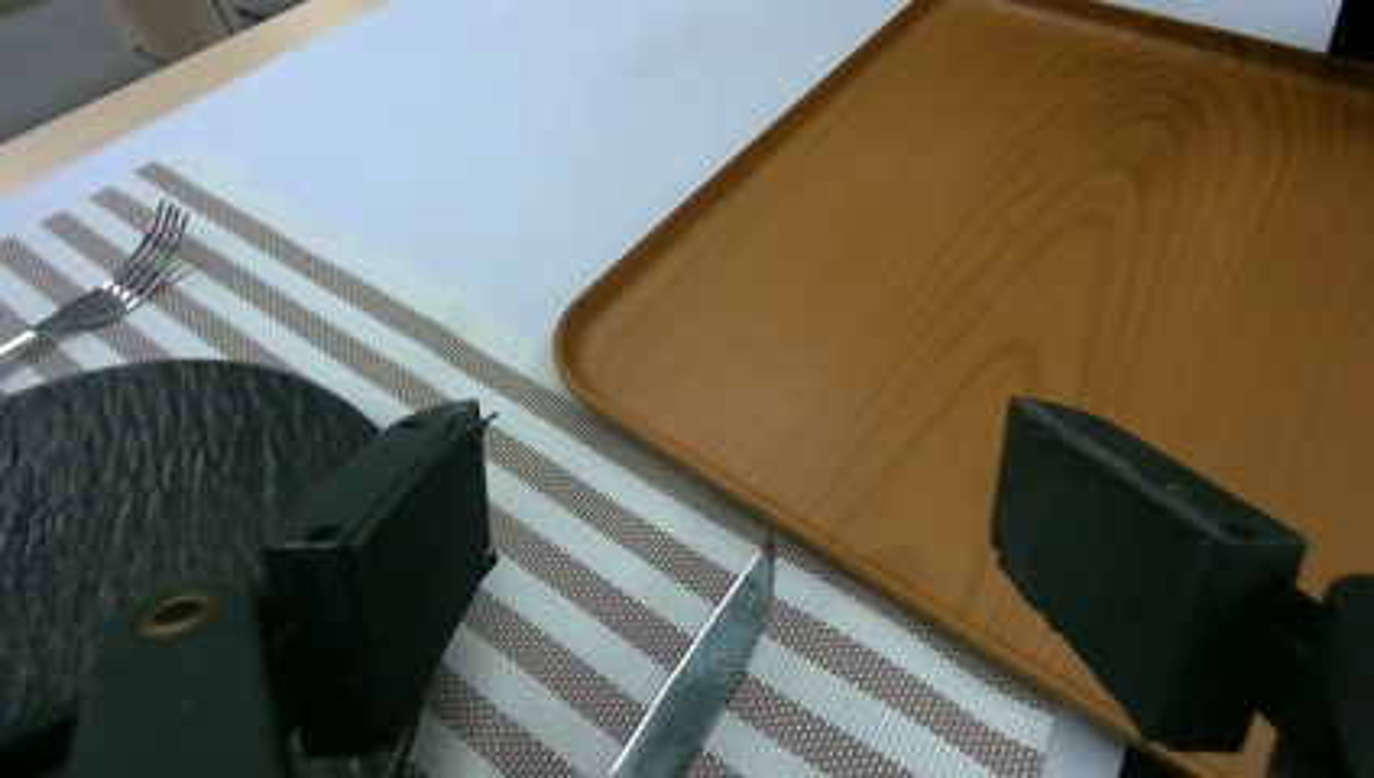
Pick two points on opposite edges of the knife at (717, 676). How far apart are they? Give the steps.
True size ≈ 1.7 cm
Opposite edges: (684, 655), (736, 689)
Size in the image = √((736 - 684)² + (689 - 655)²) = 62 px
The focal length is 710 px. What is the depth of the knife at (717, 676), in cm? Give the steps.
Distance from the camera = focal length · true size / size in the image = 710 · 1.7 / 62 = 19.5 cm
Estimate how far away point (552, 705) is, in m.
0.19
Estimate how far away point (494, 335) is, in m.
0.28
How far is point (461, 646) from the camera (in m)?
0.20
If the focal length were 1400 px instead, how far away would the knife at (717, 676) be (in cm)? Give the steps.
Distance from the camera = focal length · true size / size in the image = 1400 · 1.7 / 62 = 38.4 cm
